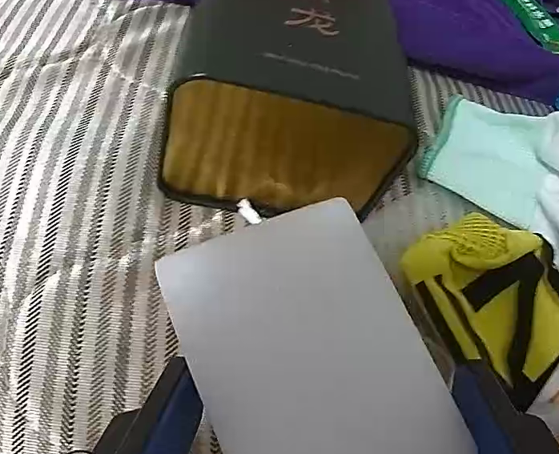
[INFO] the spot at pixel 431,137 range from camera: 9.5 inches
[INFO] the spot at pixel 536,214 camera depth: 8.3 inches
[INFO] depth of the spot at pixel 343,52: 6.0 inches
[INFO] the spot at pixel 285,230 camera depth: 4.6 inches
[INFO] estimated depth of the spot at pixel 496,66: 10.4 inches
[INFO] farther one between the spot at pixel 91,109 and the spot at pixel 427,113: The spot at pixel 427,113
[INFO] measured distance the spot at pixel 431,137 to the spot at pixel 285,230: 6.0 inches
